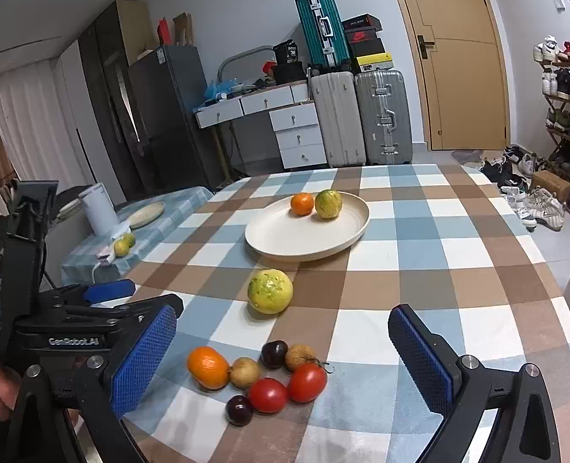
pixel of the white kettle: (98, 209)
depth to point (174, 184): 96.3 inches
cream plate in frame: Yes
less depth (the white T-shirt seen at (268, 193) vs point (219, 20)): Not in frame
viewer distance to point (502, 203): 13.7 inches
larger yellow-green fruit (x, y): (270, 291)
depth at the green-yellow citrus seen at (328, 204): 16.0 inches
